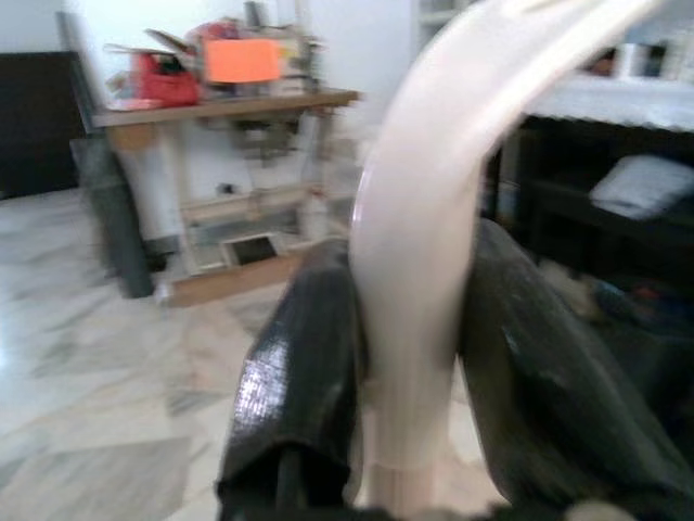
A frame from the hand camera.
What's the depth to the spot at pixel 638,484? Measure in centimeters. Return JSON.
Answer: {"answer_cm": 7.2}
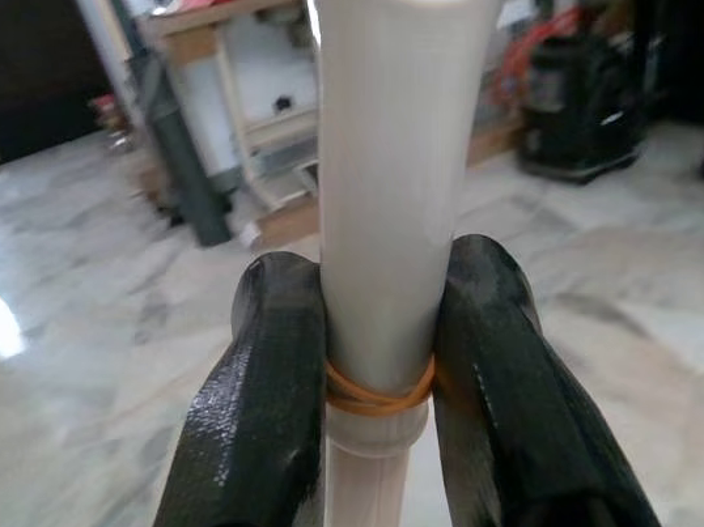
What's the depth to the spot at pixel 424,258? Measure in centimeters. Return JSON.
Answer: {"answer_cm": 7.7}
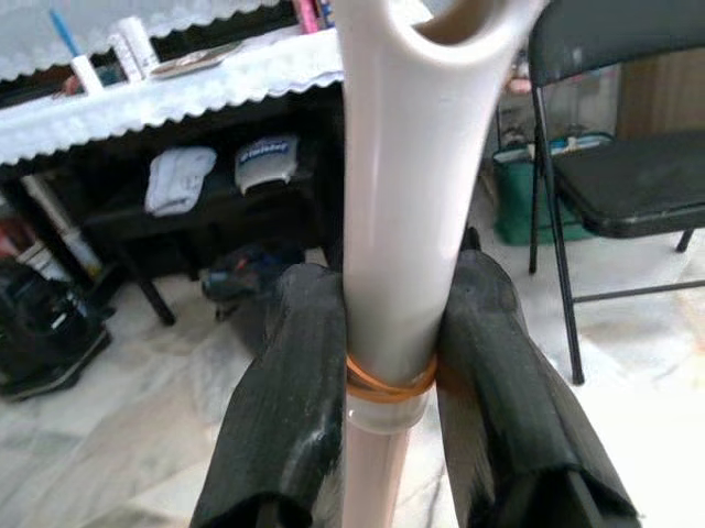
What's the depth to the spot at pixel 274,106? Measure in centimeters. Return JSON.
Answer: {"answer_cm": 113.5}
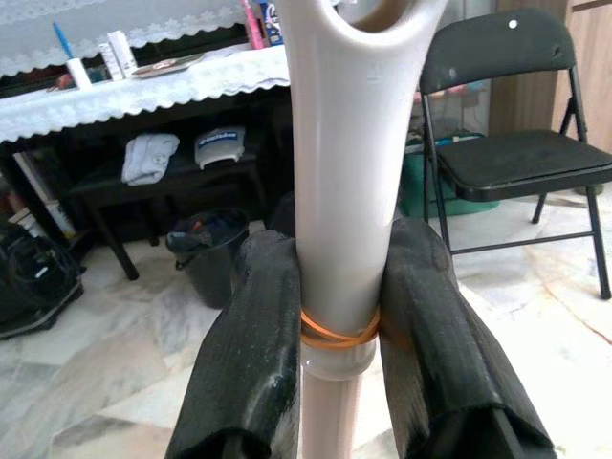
What's the depth to the spot at pixel 332,308? Measure in centimeters. Return JSON.
Answer: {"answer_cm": 8.4}
